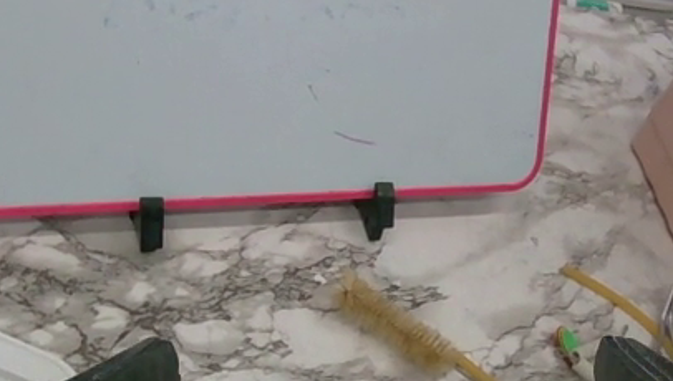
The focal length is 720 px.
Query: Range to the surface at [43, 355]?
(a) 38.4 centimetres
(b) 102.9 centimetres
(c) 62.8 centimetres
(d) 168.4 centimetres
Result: a
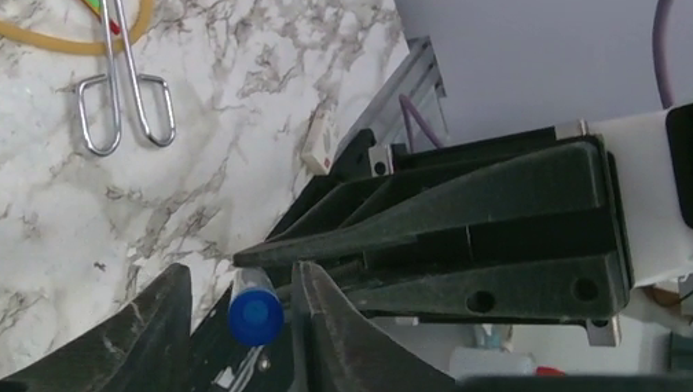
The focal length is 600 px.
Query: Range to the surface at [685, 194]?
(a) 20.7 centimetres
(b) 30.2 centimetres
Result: a
